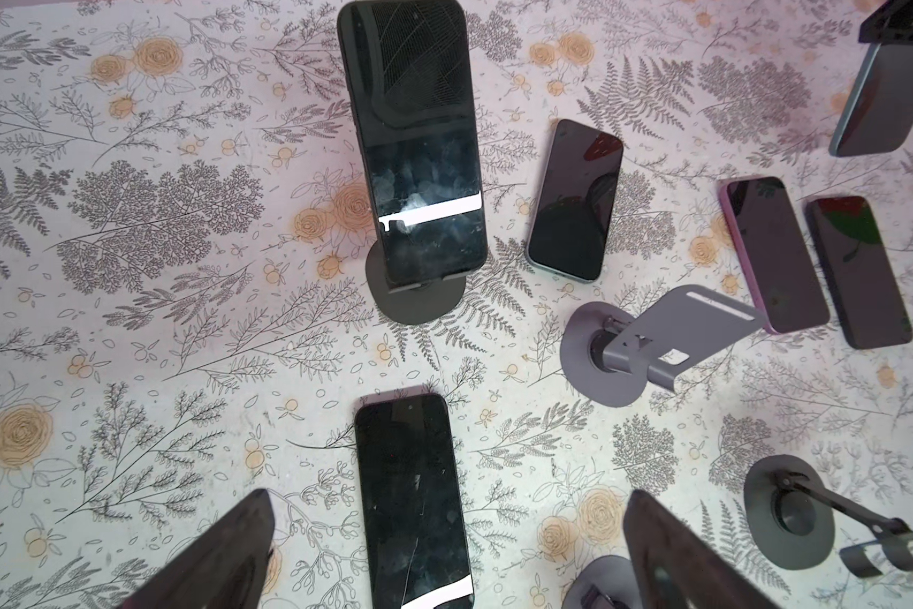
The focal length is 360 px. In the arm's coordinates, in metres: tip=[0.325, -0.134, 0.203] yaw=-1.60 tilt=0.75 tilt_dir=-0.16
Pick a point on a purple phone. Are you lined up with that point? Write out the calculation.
Purple phone: at (760, 217)
Going straight down, the gripper lands at: (424, 441)
Gap right in the image ≈ 0.318 m
Gap up in the image ≈ 0.187 m
Image right, in the arm's axes = (cos(yaw), sin(yaw)) = (cos(-1.60), sin(-1.60)) = (-0.029, -1.000)
Image up, in the arm's axes = (-sin(yaw), cos(yaw)) = (1.000, -0.029)
Move = gap right * image right + gap up * image up = 0.318 * (-0.029, -1.000) + 0.187 * (1.000, -0.029) = (0.178, -0.323) m
New position = tip + move = (0.325, -0.134) + (0.178, -0.323) = (0.503, -0.457) m
Length of the move = sqrt(0.178^2 + (-0.323)^2) = 0.369 m
Lined up (within 0.02 m)? 0.369 >= 0.02, so no
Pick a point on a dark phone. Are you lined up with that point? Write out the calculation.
Dark phone: at (403, 38)
Going straight down, the gripper lands at: (424, 441)
Gap right in the image ≈ -0.021 m
Gap up in the image ≈ 0.200 m
Image right, in the arm's axes = (cos(yaw), sin(yaw)) = (cos(-1.60), sin(-1.60)) = (-0.029, -1.000)
Image up, in the arm's axes = (-sin(yaw), cos(yaw)) = (1.000, -0.029)
Move = gap right * image right + gap up * image up = -0.021 * (-0.029, -1.000) + 0.200 * (1.000, -0.029) = (0.201, 0.015) m
New position = tip + move = (0.325, -0.134) + (0.201, 0.015) = (0.526, -0.119) m
Length of the move = sqrt(0.201^2 + 0.015^2) = 0.202 m
Lined up (within 0.02 m)? 0.202 >= 0.02, so no
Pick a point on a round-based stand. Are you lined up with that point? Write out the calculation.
Round-based stand: at (414, 306)
Going straight down, the gripper lands at: (424, 441)
Gap right in the image ≈ -0.010 m
Gap up in the image ≈ 0.097 m
Image right, in the arm's axes = (cos(yaw), sin(yaw)) = (cos(-1.60), sin(-1.60)) = (-0.029, -1.000)
Image up, in the arm's axes = (-sin(yaw), cos(yaw)) = (1.000, -0.029)
Move = gap right * image right + gap up * image up = -0.010 * (-0.029, -1.000) + 0.097 * (1.000, -0.029) = (0.097, 0.007) m
New position = tip + move = (0.325, -0.134) + (0.097, 0.007) = (0.422, -0.127) m
Length of the move = sqrt(0.097^2 + 0.007^2) = 0.097 m
Lined up (within 0.02 m)? 0.097 >= 0.02, so no
